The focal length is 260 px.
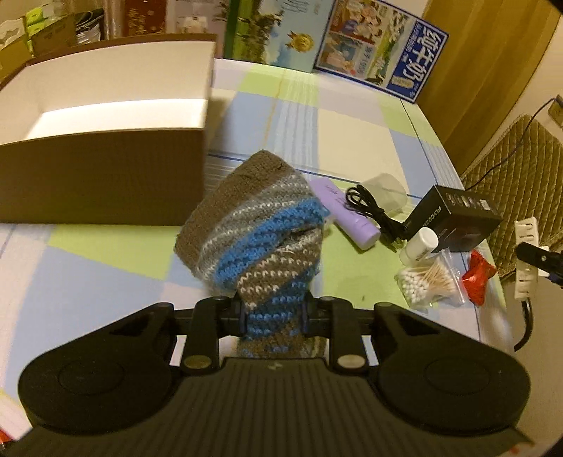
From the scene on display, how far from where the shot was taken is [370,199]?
265 millimetres

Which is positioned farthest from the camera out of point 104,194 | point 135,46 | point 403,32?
point 403,32

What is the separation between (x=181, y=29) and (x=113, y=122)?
0.28 meters

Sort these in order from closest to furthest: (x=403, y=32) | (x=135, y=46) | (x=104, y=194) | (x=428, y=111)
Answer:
(x=104, y=194) < (x=135, y=46) < (x=403, y=32) < (x=428, y=111)

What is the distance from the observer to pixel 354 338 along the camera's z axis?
72mm

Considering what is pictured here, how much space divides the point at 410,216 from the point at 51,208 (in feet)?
1.32

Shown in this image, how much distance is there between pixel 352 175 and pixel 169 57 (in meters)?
0.31

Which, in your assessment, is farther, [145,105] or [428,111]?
[428,111]

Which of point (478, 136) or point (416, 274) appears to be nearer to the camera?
point (416, 274)

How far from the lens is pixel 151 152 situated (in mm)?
168

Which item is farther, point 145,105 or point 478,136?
point 478,136

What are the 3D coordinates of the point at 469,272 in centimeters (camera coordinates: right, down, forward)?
(25.7, 6.5, 27.2)

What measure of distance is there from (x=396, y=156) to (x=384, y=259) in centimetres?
21.1

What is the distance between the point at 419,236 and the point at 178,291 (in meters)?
0.24

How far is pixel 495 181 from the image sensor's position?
0.63 meters

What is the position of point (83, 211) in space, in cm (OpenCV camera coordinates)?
(-18.5, -1.2, 20.4)

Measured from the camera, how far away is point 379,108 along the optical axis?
0.49m

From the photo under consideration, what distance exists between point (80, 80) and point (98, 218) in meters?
0.27

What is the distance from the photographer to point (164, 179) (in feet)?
0.64

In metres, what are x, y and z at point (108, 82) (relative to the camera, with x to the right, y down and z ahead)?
(-0.261, -0.222, 0.305)

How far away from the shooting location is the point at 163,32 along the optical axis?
1.421 ft

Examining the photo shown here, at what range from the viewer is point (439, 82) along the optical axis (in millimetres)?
580

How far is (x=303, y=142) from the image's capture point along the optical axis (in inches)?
14.27
